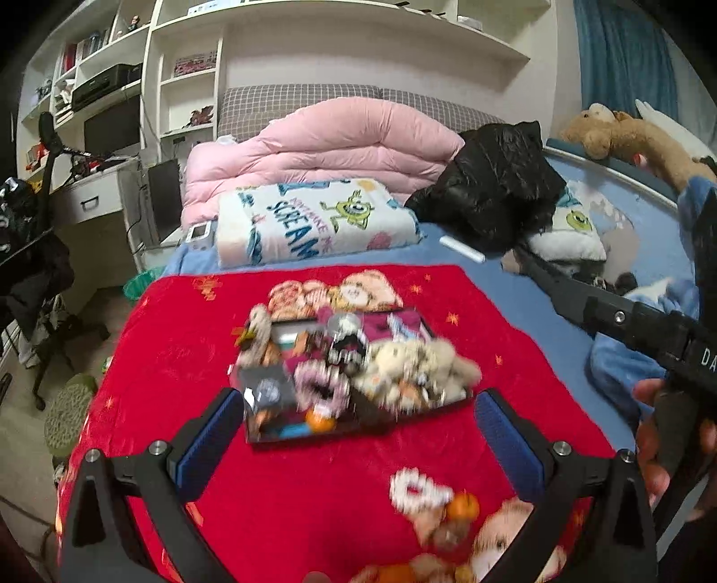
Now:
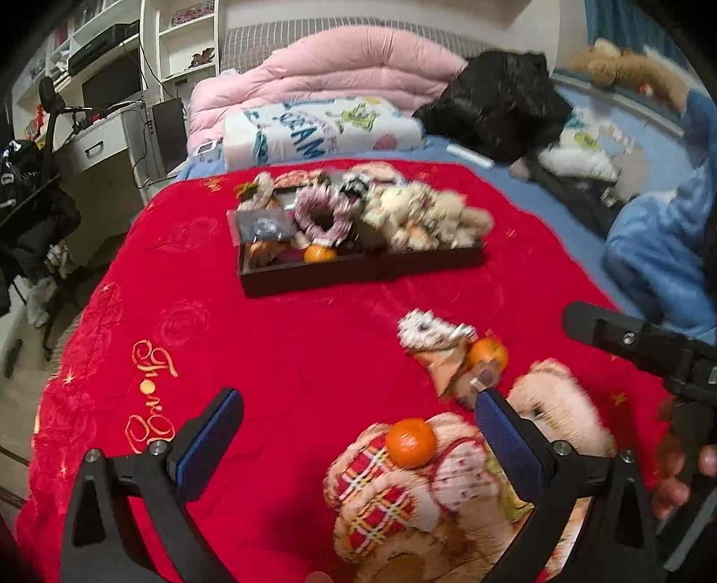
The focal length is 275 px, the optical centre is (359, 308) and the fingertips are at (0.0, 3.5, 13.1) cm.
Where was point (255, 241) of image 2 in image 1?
[259, 410]
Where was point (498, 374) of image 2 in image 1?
[469, 527]
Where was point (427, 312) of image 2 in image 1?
[414, 470]
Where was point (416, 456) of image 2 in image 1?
out of view
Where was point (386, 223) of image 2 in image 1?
[381, 390]
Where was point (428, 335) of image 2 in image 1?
[413, 501]
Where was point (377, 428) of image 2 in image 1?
[371, 568]
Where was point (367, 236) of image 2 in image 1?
[364, 409]
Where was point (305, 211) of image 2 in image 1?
[306, 385]
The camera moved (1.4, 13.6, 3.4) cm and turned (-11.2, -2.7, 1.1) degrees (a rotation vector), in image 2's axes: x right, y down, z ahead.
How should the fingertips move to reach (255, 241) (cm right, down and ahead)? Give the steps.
Match in image 1: (259, 410)
Lens distortion: too large to triangulate
Depth by eye: about 27.7 cm
Right of the camera: about -11.3 cm
Down from the camera: about -7.2 cm
From the fingertips = (right, down, depth) - fingertips = (-11.3, -7.2, 27.7) - (0.0, 3.5, 13.1) = (-11.3, -10.7, 14.6) cm
If I closed now, would that point be between the fingertips? no
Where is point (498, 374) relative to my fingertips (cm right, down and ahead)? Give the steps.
Match in image 1: (469, 527)
Lens distortion: too large to triangulate
Depth by eye: about 20.9 cm
Right of the camera: about 11.9 cm
Down from the camera: about 5.7 cm
From the fingertips = (right, down, depth) - fingertips = (11.9, 5.7, 20.9) - (0.0, 3.5, 13.1) = (11.9, 2.2, 7.8) cm
If I closed now, would that point be between the fingertips? no
